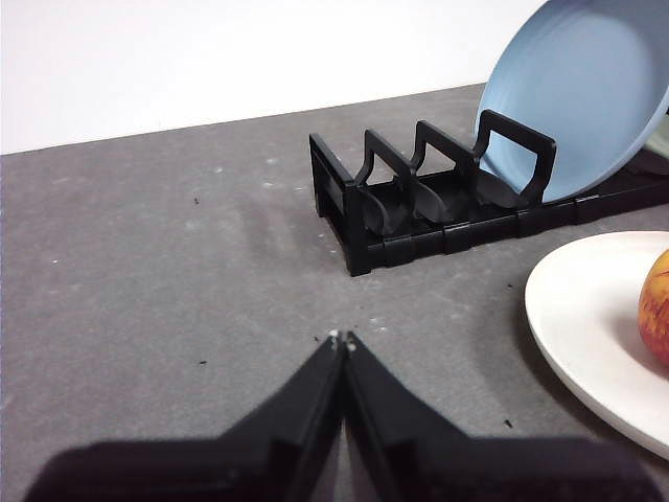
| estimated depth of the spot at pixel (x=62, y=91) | 671 mm |
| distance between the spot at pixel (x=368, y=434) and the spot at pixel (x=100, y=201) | 520 mm |
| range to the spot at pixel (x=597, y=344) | 287 mm |
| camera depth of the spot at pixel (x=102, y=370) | 299 mm |
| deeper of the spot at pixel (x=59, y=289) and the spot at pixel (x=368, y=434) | the spot at pixel (x=59, y=289) |
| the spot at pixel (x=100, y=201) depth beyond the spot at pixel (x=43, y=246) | 79 mm |
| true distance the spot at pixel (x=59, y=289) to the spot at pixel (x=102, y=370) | 119 mm |
